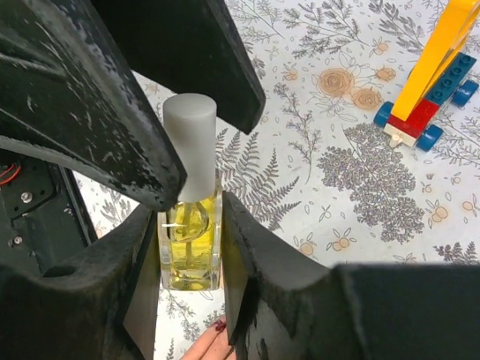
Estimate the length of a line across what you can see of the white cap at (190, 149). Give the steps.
True size ~ 3.2 cm
Opposite edges: (190, 93), (190, 201)
Apparent size = 201 - 93 = 108 px
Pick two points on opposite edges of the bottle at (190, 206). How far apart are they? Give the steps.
True size ~ 6.3 cm
Opposite edges: (188, 289), (193, 93)
Apparent size = sqrt((193 - 188)**2 + (289 - 93)**2) = 196 px
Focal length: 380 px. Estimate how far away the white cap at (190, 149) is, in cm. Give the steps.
Distance = focal length * true size / apparent size = 380 * 3.2 / 108 = 11.3 cm
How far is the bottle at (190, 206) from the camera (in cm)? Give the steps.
Distance = focal length * true size / apparent size = 380 * 6.3 / 196 = 12.2 cm
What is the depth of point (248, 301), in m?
0.071
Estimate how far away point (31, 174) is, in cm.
50.1
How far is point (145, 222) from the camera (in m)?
0.108
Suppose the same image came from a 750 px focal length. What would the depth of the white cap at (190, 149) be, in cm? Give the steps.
Distance = focal length * true size / apparent size = 750 * 3.2 / 108 = 22.2 cm
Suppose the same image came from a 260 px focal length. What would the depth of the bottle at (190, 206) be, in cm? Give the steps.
Distance = focal length * true size / apparent size = 260 * 6.3 / 196 = 8.4 cm
